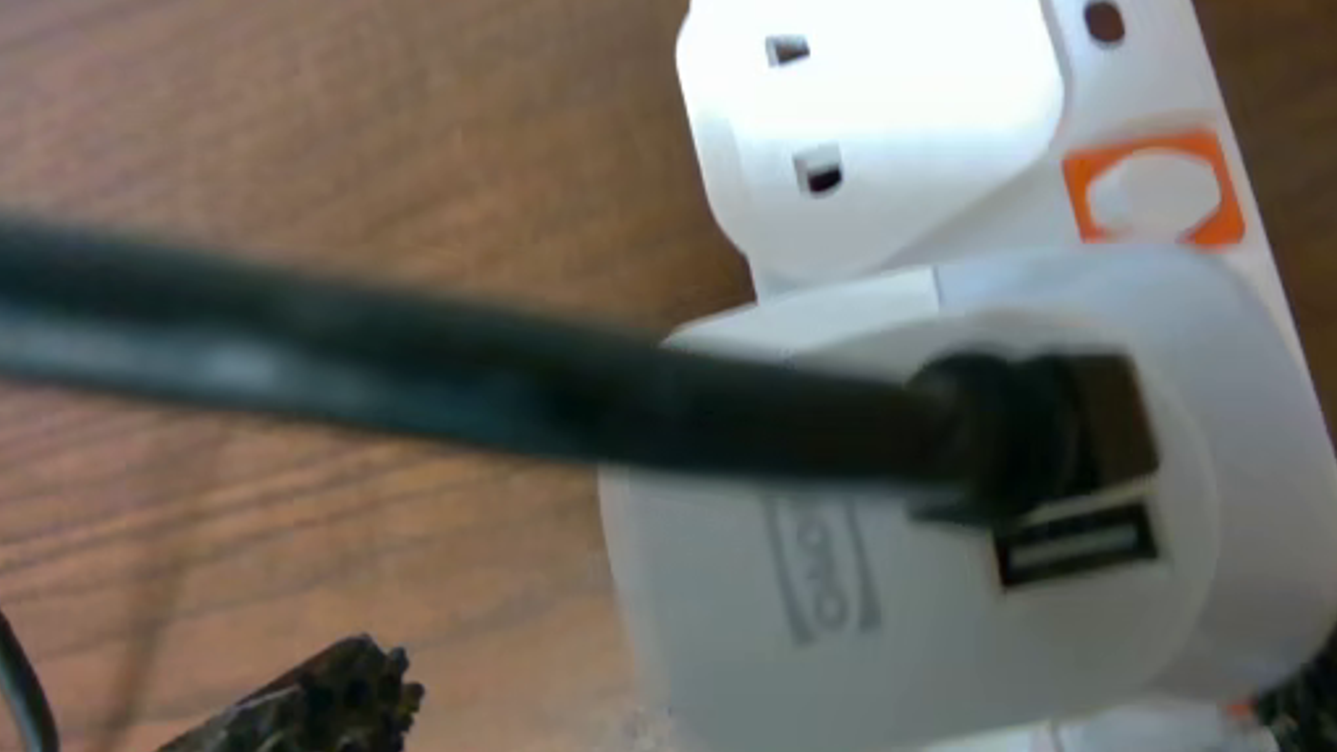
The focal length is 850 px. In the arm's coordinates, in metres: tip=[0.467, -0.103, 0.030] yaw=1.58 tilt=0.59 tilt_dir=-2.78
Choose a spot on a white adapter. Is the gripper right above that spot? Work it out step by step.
White adapter: pixel (858, 632)
Going straight down, the gripper lands at: (786, 688)
Gap right in the picture ≈ 0.011 m
Gap up in the picture ≈ 0.009 m
Picture right, in the arm's axes = (cos(yaw), sin(yaw)) = (cos(1.58), sin(1.58)) = (-0.009, 1.000)
Picture up, in the arm's axes = (-sin(yaw), cos(yaw)) = (-1.000, -0.009)
Move = gap right × picture right + gap up × picture up = 0.011 × (-0.009, 1.000) + 0.009 × (-1.000, -0.009) = (-0.009, 0.011) m
Target = tip + move = (0.467, -0.103) + (-0.009, 0.011) = (0.458, -0.092) m
Distance to move = √((-0.009)² + 0.011²) = 0.014 m
Lined up (within 0.02 m)? 0.014 < 0.02, so yes
